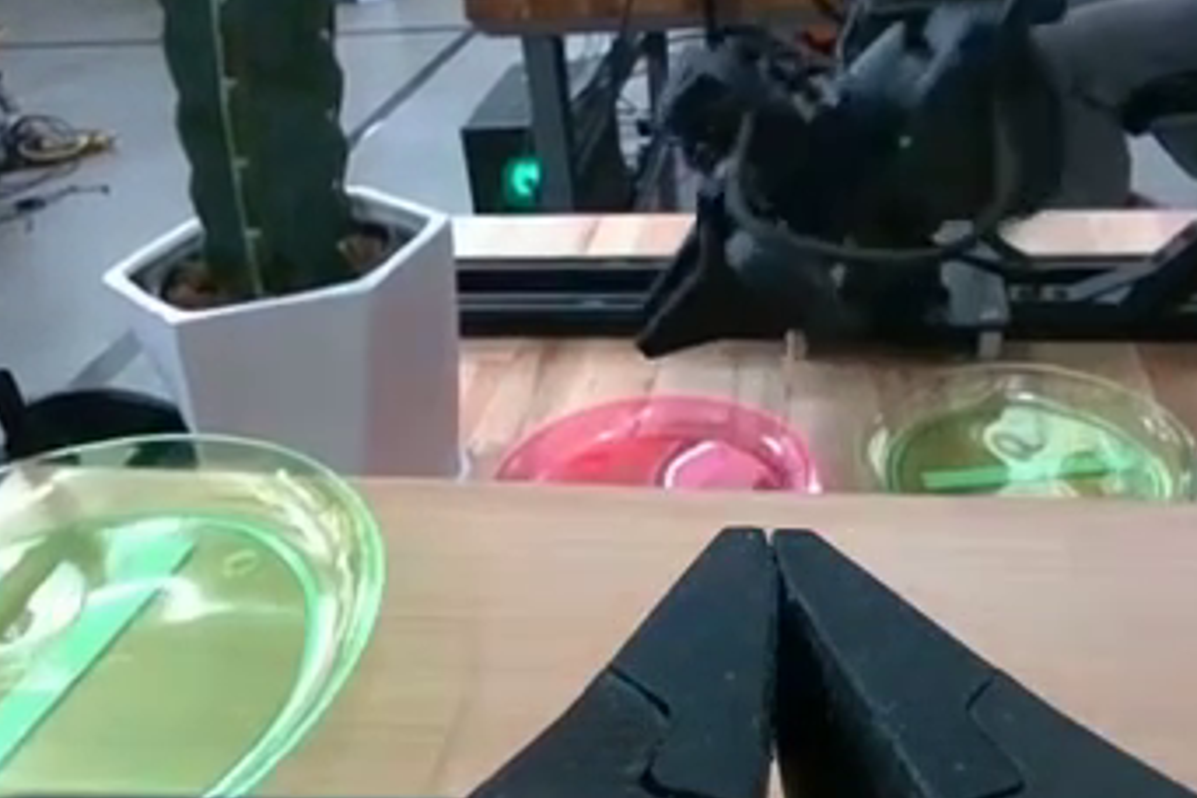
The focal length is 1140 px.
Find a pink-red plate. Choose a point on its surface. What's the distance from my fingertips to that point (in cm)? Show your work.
Where the fingertips would meet: pixel (781, 582), depth ≈ 11.0 cm
Pink-red plate: pixel (656, 442), depth ≈ 60.4 cm
Forward = object depth - fingertip depth = 60.4 - 11.0 = 49.4 cm
Right of the fingertips ≈ -2.1 cm
Down from the fingertips ≈ 1.2 cm
Straight-line distance = √(forward² + right² + down²) = √(49.4² + (-2.1)² + 1.2²) = 49.5 cm
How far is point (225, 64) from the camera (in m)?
0.43
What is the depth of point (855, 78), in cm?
46.4
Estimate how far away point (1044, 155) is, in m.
0.43
